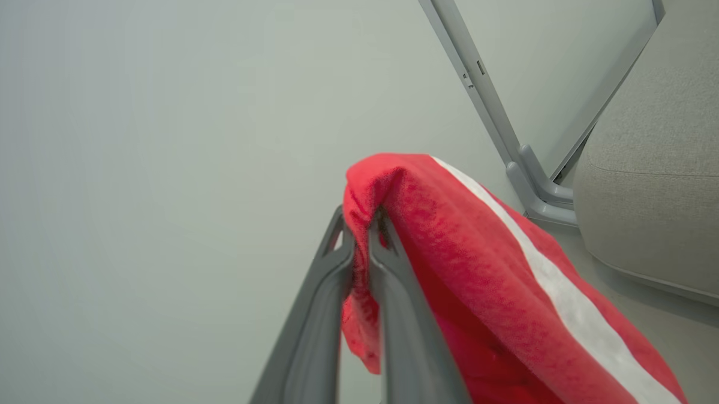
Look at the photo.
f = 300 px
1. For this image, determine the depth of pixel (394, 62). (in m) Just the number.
0.542
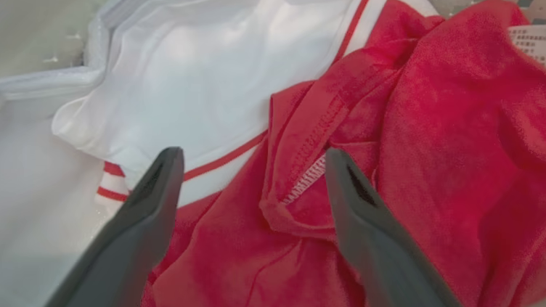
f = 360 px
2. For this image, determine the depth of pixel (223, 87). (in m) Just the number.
0.196
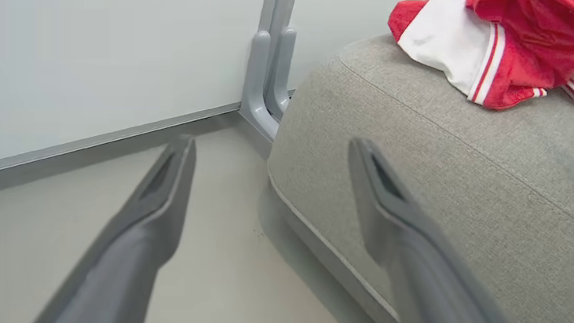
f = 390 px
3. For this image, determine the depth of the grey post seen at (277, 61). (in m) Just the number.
0.732
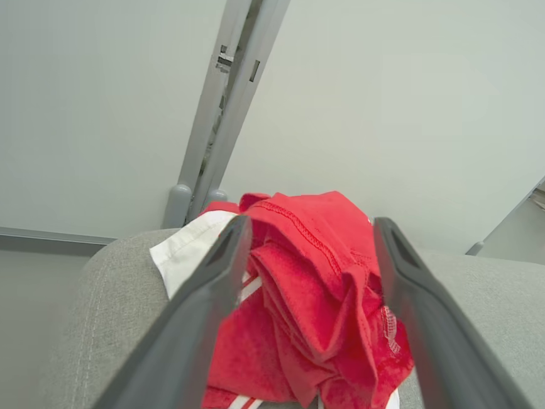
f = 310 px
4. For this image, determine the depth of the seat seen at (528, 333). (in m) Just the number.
0.408
